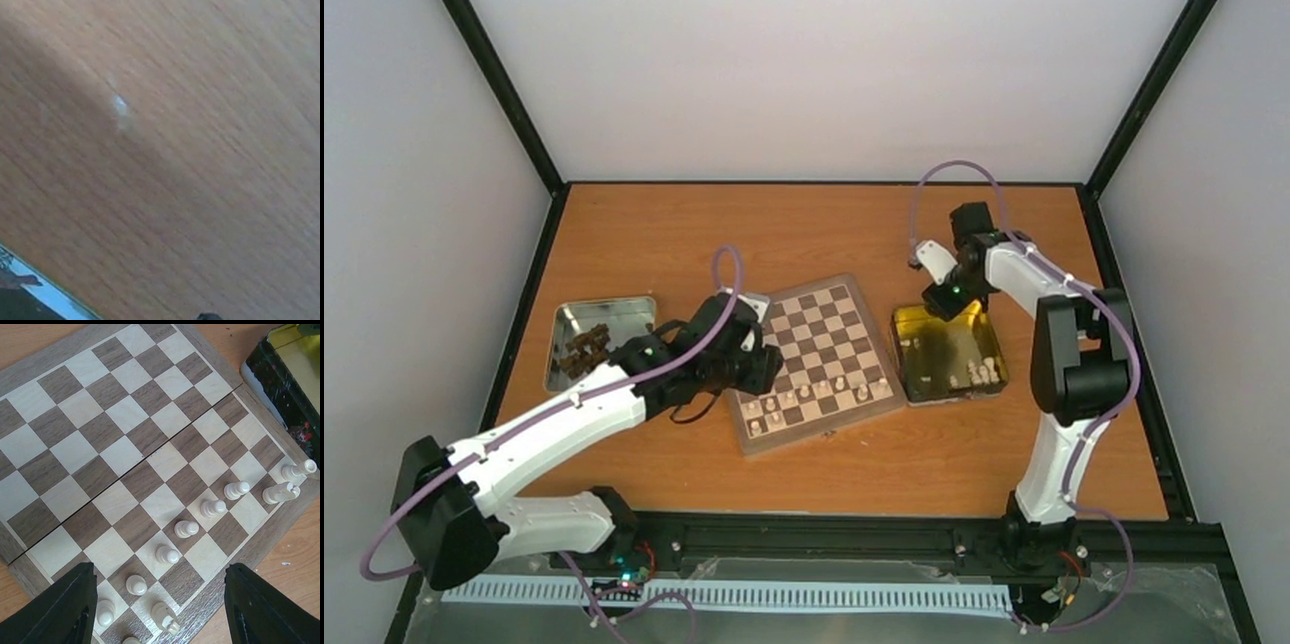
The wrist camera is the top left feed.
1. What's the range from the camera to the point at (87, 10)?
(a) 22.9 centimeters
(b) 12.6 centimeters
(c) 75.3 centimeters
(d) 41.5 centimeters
(b) 12.6 centimeters
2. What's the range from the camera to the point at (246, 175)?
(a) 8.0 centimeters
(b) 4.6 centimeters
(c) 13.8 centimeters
(c) 13.8 centimeters
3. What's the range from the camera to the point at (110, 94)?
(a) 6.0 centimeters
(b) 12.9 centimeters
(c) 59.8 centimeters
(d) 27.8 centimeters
(b) 12.9 centimeters
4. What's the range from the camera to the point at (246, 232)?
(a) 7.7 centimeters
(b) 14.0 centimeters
(b) 14.0 centimeters
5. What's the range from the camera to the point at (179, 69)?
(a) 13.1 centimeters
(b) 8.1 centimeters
(a) 13.1 centimeters
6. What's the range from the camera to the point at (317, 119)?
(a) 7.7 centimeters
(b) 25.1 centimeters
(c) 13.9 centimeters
(c) 13.9 centimeters
